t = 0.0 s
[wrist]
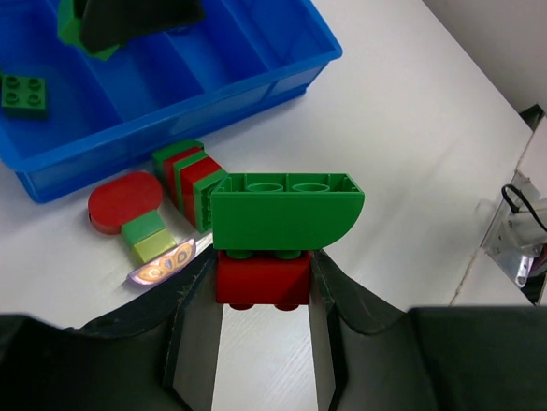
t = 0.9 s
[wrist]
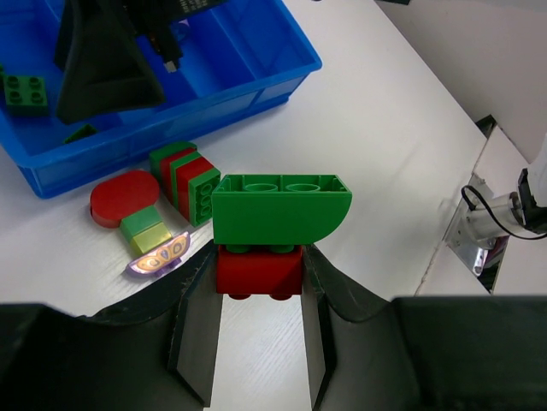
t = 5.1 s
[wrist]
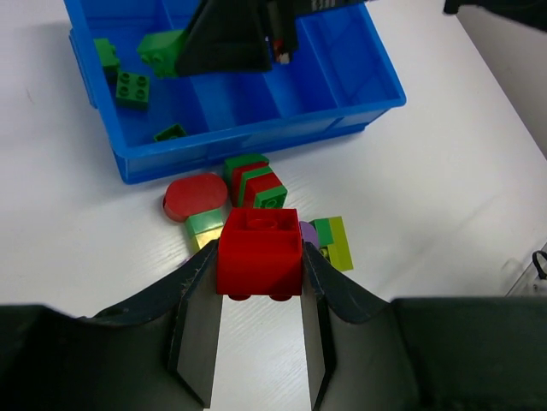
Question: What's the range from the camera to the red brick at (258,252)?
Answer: 4.8 inches

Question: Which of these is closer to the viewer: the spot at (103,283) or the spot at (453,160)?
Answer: the spot at (103,283)

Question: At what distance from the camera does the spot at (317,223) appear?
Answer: 15.1 inches

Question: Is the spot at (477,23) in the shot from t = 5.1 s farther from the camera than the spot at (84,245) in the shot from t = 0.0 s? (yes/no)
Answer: yes

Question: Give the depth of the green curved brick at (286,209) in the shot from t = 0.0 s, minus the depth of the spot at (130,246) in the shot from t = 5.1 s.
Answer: -8.3 inches

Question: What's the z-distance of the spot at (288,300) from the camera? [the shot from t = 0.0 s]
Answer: 4.9 inches

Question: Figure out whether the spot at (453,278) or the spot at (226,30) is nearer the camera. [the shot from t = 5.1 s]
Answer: the spot at (226,30)

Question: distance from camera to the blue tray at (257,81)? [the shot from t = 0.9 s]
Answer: 14.2 inches

